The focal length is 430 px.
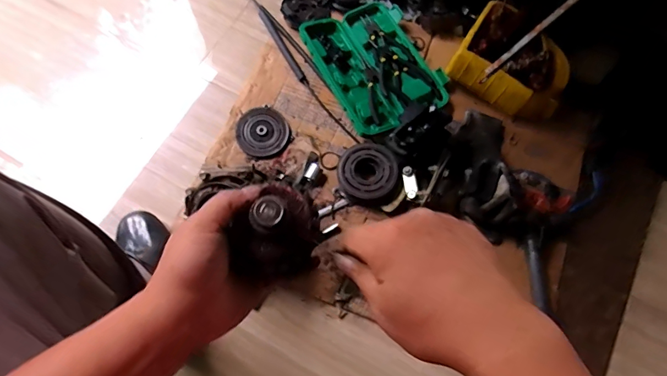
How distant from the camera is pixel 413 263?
0.232 metres

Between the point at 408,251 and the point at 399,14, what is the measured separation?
0.825 metres

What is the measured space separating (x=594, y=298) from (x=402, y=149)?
0.436 meters

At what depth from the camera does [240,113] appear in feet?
2.876

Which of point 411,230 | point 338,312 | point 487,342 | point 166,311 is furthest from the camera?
point 338,312

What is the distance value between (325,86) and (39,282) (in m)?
0.648

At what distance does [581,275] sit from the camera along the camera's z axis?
2.564ft

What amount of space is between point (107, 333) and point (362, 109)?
658mm

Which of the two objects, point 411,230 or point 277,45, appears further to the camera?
point 277,45

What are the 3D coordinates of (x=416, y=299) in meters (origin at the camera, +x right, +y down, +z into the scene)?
(0.043, 0.058, 0.224)

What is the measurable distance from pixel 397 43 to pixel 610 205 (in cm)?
53.7

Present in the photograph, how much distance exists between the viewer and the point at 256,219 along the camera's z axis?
0.322m

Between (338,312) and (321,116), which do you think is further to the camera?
(321,116)

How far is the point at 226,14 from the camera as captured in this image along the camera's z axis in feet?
3.330

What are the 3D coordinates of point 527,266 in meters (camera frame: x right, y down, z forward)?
(0.348, 0.139, 0.768)

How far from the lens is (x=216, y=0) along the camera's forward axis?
1059 millimetres

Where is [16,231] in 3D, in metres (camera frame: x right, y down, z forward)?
(-0.267, 0.037, 0.366)

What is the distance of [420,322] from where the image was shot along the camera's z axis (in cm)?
22.2

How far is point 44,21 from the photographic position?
1.362 metres

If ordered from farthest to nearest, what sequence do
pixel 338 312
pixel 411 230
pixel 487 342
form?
pixel 338 312 → pixel 411 230 → pixel 487 342

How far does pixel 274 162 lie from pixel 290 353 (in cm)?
35.4

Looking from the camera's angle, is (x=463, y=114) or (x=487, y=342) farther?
(x=463, y=114)

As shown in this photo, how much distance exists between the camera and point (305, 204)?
35.2 cm
